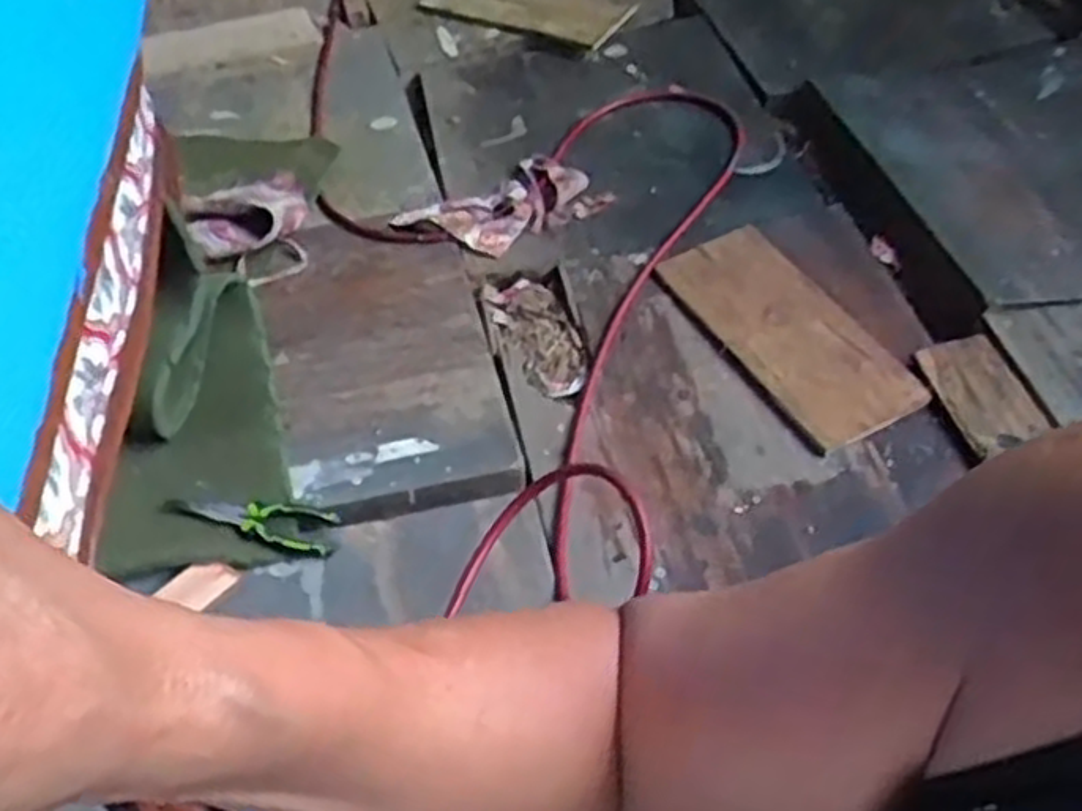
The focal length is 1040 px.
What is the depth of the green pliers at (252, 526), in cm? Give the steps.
Edges: (166, 510), (331, 546)
Real size across the view ≈ 19.4 cm
Size in the image = √((331 - 166)² + (546 - 510)²) = 169 px
Distance from the camera = focal length · real size / size in the image = 1040 · 19.4 / 169 = 119.4 cm
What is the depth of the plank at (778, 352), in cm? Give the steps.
Edges: (700, 244), (883, 429)
Real size across the view ≈ 35.2 cm
Size in the image = √((883 - 700)² + (429 - 244)²) = 260 px
Distance from the camera = focal length · real size / size in the image = 1040 · 35.2 / 260 = 140.8 cm
